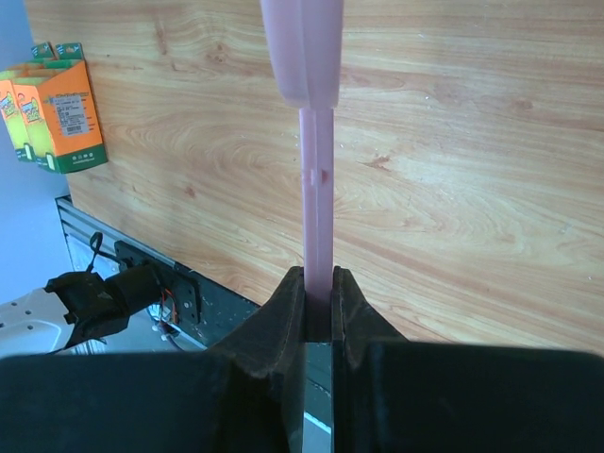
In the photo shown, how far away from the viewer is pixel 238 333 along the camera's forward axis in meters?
0.085

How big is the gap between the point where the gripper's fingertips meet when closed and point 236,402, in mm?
111

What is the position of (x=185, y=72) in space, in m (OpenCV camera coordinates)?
(-0.122, -0.162, 0.429)

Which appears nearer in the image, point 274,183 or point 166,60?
point 274,183

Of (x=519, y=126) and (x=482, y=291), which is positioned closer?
(x=519, y=126)

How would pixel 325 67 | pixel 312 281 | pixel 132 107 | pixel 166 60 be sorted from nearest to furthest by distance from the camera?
pixel 325 67, pixel 312 281, pixel 166 60, pixel 132 107

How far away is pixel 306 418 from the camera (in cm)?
49.1

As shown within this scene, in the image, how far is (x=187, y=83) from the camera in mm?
433

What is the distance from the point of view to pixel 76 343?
1.642 ft

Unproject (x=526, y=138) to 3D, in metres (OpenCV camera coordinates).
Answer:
(0.142, -0.056, 0.248)

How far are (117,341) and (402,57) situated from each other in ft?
2.486

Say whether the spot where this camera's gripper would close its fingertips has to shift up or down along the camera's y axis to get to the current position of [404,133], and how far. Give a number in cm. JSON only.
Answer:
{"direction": "up", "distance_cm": 8.7}

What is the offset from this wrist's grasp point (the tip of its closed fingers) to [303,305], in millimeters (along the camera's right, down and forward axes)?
(0, 3, -43)

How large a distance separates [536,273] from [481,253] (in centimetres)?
3.8

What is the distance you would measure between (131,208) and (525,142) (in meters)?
0.527

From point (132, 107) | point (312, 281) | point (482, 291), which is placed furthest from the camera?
point (132, 107)

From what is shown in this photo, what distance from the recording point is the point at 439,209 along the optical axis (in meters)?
0.302

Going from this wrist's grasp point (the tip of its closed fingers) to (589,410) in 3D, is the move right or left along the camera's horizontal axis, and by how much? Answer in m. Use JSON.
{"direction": "right", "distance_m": 0.021}

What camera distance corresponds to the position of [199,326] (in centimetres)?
58.2

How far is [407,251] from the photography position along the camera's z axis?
33.2 centimetres

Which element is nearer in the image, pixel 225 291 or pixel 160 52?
pixel 160 52

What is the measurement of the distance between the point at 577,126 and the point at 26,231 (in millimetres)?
839

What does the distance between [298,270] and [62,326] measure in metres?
0.449

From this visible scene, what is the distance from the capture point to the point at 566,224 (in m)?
0.250

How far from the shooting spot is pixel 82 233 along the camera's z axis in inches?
29.47

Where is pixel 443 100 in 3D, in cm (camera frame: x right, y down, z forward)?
(9.7, -8.7, 27.3)
